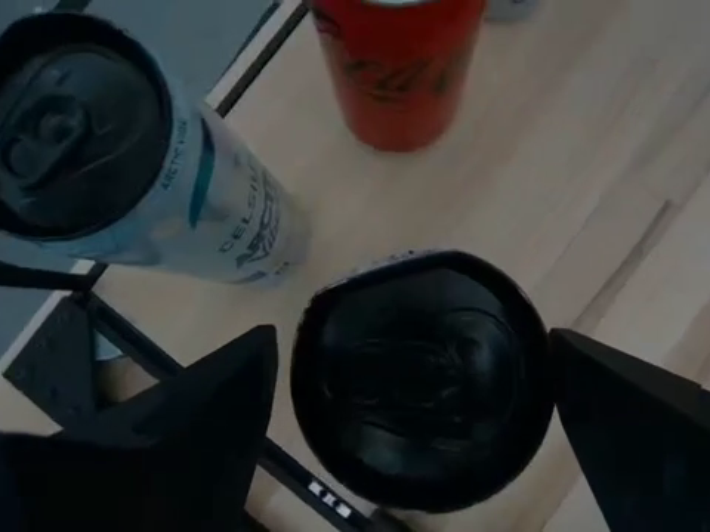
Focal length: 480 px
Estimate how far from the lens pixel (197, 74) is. 124.8 cm
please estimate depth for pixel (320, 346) 9.9 cm
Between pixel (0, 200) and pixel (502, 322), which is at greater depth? Pixel (0, 200)
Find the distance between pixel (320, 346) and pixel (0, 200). 8.3 cm
